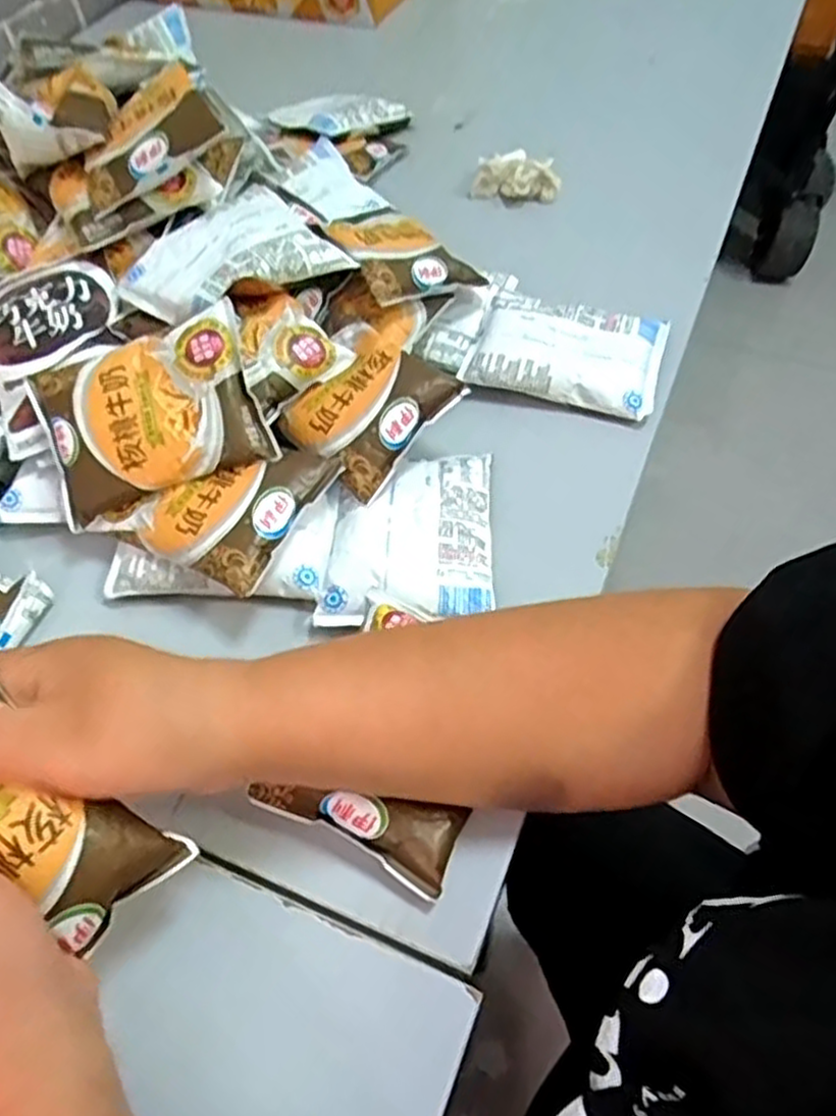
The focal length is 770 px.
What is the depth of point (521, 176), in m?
0.652
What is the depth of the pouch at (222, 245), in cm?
48.4
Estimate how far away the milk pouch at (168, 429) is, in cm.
44.1
